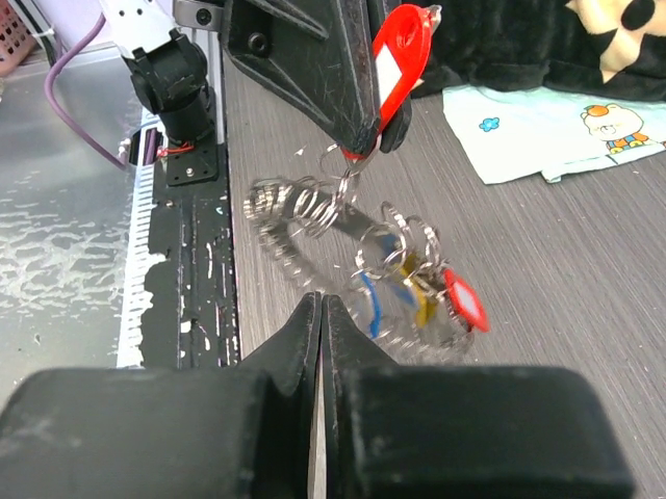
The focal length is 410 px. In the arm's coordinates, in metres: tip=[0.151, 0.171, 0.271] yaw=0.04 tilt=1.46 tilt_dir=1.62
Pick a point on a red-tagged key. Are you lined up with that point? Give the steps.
Red-tagged key: at (403, 41)
Spot straight below the gripper: (344, 434)
Offset right in the image ≈ 0.028 m
Offset up in the image ≈ 0.038 m
Image right, in the arm's axes = (cos(yaw), sin(yaw)) = (cos(0.04), sin(0.04)) = (0.999, 0.040)
Image up, in the arm's axes = (-sin(yaw), cos(yaw)) = (-0.040, 0.999)
Move = offset right × image right + offset up × image up = 0.028 × (0.999, 0.040) + 0.038 × (-0.040, 0.999) = (0.026, 0.039) m
Target = tip + move = (0.151, 0.171) + (0.026, 0.039) = (0.177, 0.210) m
Distance to move = √(0.026² + 0.039²) = 0.047 m
Lined up (within 0.02 m)? 0.047 ≥ 0.02, so no
